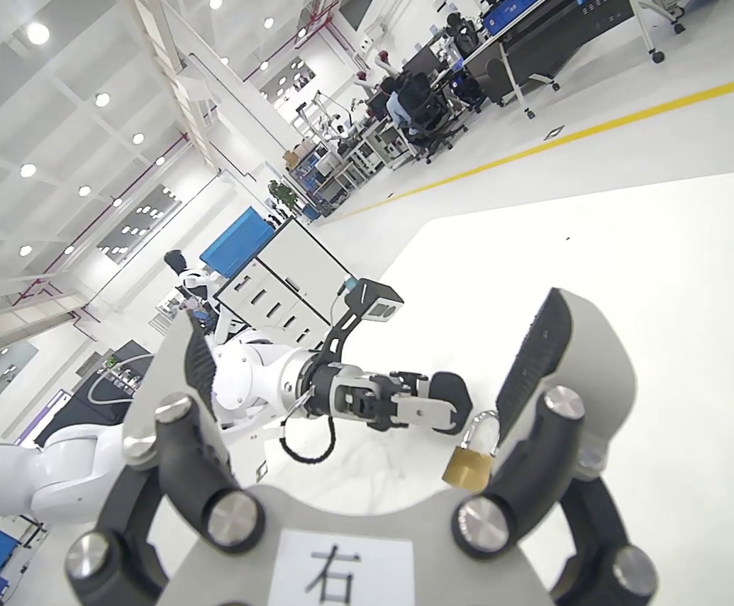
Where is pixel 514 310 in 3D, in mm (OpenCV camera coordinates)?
(179, 8, 418)

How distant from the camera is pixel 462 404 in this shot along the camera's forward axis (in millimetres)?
355

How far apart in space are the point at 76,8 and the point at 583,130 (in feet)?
16.273

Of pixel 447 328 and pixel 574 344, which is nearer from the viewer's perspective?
pixel 574 344

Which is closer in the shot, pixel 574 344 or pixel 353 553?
pixel 353 553

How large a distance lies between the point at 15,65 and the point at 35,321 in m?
4.191

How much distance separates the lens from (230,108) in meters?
5.187

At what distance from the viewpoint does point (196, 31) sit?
4311 millimetres

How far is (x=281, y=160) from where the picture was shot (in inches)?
232.48

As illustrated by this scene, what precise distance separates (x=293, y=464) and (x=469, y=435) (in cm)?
32.8

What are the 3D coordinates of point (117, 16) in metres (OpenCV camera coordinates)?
(-2.967, -3.426, 3.507)

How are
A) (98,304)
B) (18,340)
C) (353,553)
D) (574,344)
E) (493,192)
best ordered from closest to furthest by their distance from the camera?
1. (353,553)
2. (574,344)
3. (493,192)
4. (18,340)
5. (98,304)

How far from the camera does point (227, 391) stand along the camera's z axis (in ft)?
1.453

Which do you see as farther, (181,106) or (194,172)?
(194,172)

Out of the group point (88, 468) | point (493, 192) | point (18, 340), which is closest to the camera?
point (88, 468)

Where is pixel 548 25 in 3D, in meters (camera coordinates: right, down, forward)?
(1.473, -2.229, 2.616)

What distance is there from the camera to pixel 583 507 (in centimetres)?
7.9

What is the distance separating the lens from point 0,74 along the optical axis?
9.351ft

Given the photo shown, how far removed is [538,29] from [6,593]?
840.7 cm

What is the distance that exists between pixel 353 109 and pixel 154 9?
10.946ft

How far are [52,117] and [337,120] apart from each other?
4.275 metres

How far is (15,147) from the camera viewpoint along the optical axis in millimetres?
3659

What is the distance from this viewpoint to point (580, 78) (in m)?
2.839
